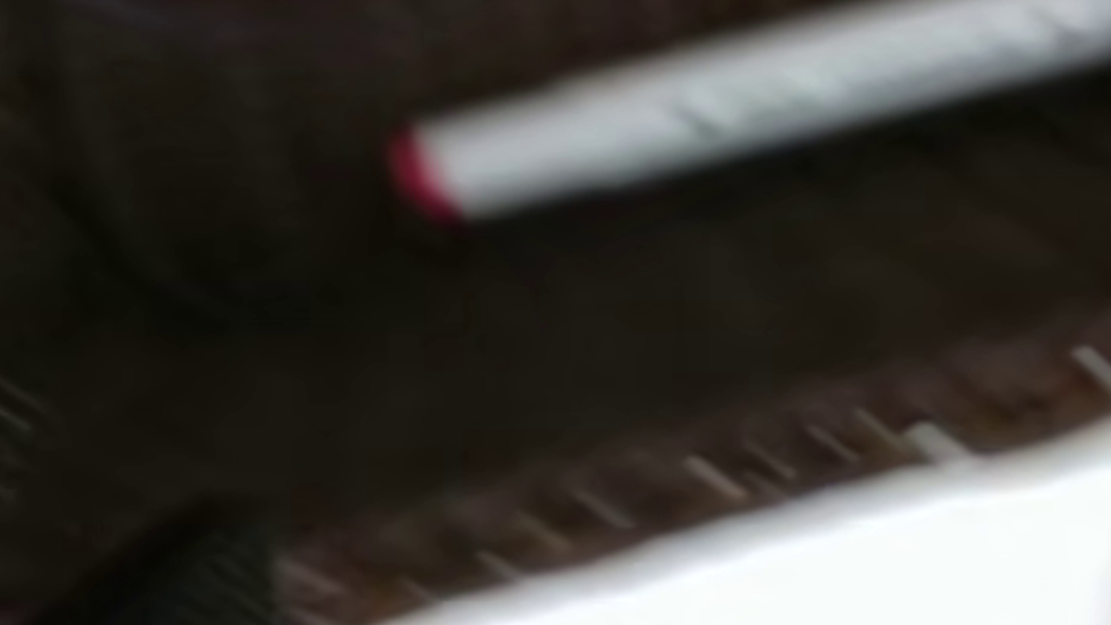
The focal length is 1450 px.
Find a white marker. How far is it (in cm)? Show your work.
Pixel: (864, 70)
Opposite edges: (835, 7), (865, 128)
Size in pixels = √((865 - 835)² + (128 - 7)²) = 125 px
Real size ≈ 2.2 cm
Distance from the camera = focal length · real size / size in pixels = 1450 · 2.2 / 125 = 25.5 cm
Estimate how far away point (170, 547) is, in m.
0.10
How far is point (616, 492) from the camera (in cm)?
17.8
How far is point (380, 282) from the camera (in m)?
0.24
